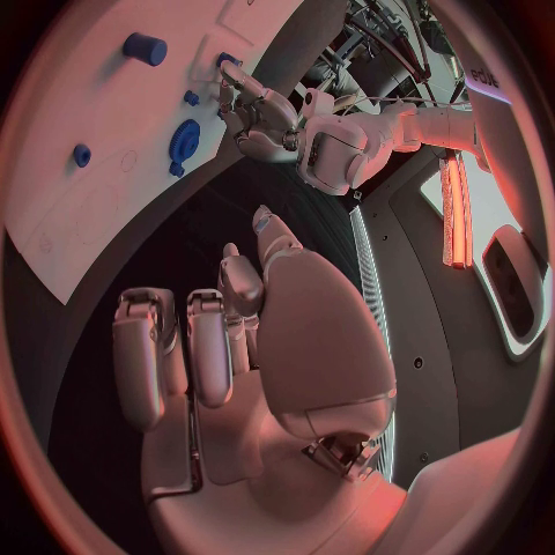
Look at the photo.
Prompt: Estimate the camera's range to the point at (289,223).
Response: 1.18m

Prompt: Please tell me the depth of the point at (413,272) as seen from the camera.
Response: 1.28m

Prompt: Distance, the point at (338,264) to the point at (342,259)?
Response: 0.20m

